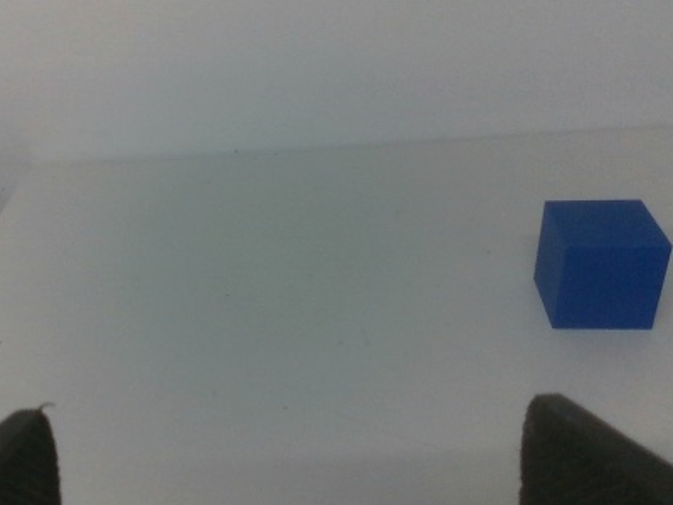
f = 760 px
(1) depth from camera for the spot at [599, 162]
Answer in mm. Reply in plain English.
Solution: The camera is 592 mm from the spot at [599, 162].
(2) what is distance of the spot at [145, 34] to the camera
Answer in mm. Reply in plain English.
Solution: Estimated at 581 mm.
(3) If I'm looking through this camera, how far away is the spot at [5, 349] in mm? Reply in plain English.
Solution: Depth: 417 mm.
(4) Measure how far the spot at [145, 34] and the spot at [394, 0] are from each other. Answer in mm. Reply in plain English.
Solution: Approximately 191 mm.
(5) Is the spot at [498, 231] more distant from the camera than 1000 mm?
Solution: No
